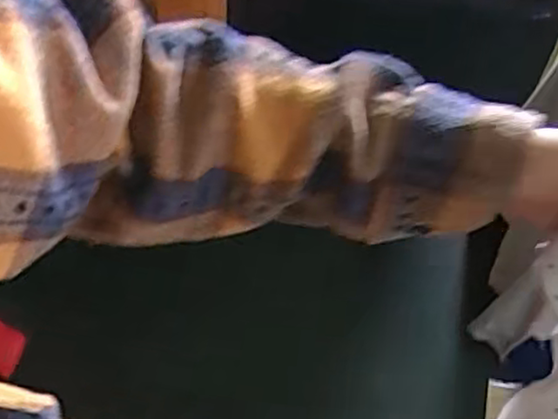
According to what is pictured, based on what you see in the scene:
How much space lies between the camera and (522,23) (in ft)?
4.356

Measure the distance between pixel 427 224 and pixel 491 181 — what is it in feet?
0.174

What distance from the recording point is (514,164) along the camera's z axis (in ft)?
1.102

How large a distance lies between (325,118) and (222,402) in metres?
0.585

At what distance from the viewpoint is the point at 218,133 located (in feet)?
1.177

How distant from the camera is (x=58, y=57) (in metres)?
0.316

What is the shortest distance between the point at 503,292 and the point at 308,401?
0.284 m

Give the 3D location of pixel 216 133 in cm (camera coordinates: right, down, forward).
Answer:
(-3.2, -4.0, 35.8)

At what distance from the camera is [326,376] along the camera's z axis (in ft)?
2.854

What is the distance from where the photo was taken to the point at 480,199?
0.353 meters

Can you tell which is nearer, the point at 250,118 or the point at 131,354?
the point at 250,118

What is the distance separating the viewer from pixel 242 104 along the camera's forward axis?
357 mm

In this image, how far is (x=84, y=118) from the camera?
0.322m

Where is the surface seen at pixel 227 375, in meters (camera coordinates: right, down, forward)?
(-0.062, 0.208, 0.869)

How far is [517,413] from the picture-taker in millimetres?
354

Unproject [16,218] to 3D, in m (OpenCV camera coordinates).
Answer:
(-0.111, 0.003, 0.299)

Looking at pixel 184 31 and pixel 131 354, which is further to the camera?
pixel 131 354

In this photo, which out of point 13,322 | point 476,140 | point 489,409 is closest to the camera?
point 476,140

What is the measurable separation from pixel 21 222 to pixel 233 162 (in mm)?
112

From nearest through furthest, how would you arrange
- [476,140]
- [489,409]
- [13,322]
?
1. [476,140]
2. [489,409]
3. [13,322]

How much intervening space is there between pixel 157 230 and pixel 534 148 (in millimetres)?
215

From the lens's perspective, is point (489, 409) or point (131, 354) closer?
point (489, 409)
